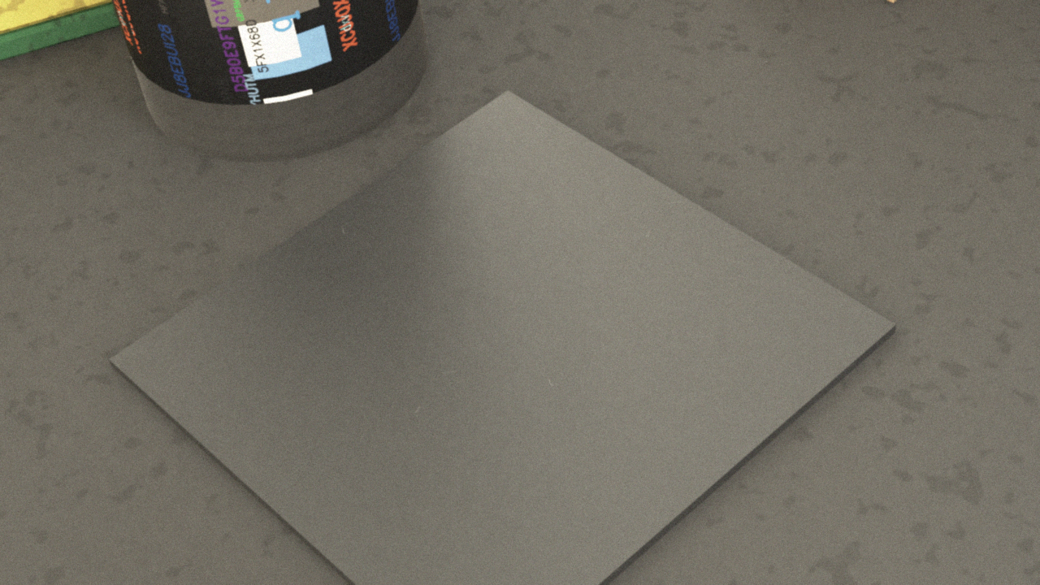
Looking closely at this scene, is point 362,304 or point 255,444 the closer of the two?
point 255,444

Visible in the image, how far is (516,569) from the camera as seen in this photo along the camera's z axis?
259mm

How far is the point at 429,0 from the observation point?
36.9 centimetres

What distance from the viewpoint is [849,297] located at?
0.292 meters

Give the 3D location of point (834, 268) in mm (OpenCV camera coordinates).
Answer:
(56, -4, 300)

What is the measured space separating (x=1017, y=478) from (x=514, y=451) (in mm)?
80

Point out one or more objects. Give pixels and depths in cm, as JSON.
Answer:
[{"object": "tile", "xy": [500, 361], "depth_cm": 29.0}]

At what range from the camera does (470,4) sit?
36.6 cm

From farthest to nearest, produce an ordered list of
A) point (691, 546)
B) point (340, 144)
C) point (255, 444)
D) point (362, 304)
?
1. point (340, 144)
2. point (362, 304)
3. point (255, 444)
4. point (691, 546)

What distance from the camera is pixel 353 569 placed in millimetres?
262

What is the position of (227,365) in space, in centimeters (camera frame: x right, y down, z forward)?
(-5.1, 1.3, 29.6)

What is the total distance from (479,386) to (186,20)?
3.56 inches

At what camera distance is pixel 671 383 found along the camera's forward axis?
28.3 cm

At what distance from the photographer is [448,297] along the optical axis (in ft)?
0.990

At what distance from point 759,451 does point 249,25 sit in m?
0.123

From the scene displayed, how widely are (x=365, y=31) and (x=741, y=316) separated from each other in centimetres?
9.3

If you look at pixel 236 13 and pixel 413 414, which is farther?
pixel 236 13

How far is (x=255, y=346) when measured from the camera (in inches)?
11.73
